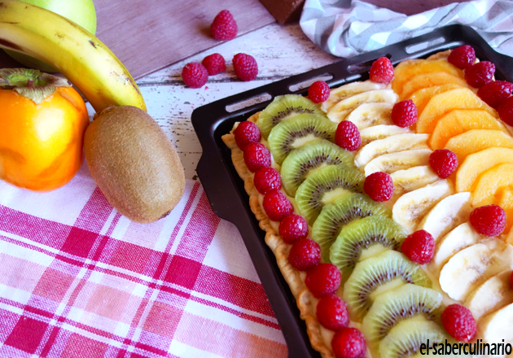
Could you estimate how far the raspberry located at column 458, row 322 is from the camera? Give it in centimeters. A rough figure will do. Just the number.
28
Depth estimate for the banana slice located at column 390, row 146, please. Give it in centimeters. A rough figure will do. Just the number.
35
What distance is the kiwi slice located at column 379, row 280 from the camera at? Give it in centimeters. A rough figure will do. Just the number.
30
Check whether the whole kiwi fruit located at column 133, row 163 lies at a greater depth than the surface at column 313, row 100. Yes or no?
no
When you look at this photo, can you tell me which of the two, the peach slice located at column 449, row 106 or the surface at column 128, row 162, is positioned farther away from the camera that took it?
peach slice located at column 449, row 106
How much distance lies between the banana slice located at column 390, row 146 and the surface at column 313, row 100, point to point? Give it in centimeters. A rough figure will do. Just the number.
6
